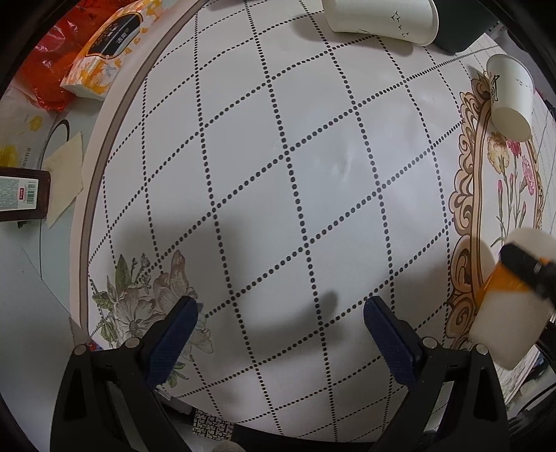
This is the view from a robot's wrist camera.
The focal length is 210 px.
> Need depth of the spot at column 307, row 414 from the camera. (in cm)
Approx. 14.9 cm.
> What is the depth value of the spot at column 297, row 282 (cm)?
Approx. 13.9 cm.
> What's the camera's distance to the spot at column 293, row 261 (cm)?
Approx. 13.8 cm.
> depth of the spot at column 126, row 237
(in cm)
Approx. 14.7 cm.
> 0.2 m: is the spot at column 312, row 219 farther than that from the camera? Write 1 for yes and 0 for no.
0
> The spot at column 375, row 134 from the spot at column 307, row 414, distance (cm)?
Approx. 24.6 cm.
